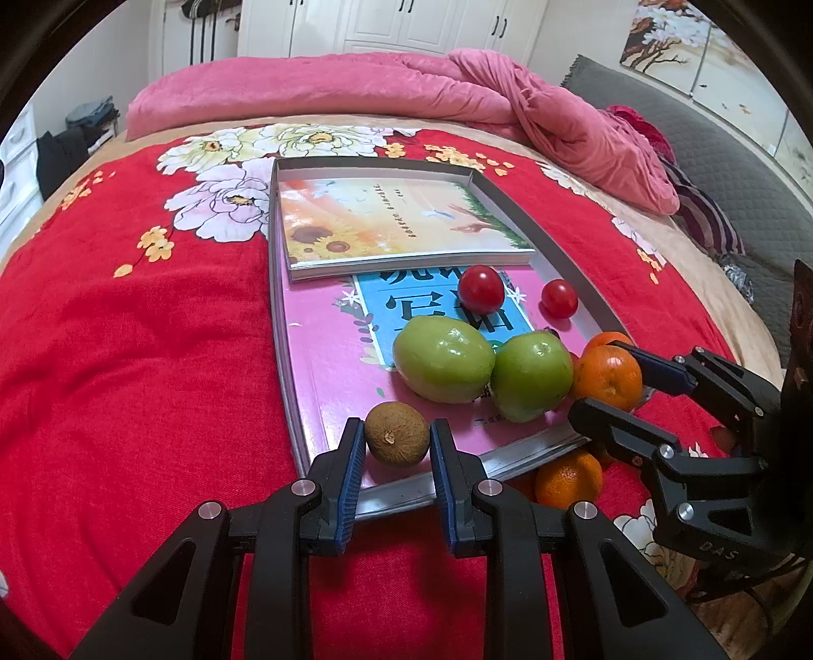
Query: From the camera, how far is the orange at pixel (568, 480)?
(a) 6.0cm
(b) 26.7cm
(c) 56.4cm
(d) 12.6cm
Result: d
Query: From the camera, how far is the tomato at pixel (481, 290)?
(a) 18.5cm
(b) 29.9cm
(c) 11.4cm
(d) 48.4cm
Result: a
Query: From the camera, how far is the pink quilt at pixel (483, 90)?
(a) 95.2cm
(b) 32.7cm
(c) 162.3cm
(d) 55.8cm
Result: d
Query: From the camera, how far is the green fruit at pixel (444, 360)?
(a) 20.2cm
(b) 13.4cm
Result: b
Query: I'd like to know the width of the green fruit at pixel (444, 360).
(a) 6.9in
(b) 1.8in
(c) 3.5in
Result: b
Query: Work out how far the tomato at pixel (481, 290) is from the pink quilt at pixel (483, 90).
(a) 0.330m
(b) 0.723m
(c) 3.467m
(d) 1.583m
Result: b
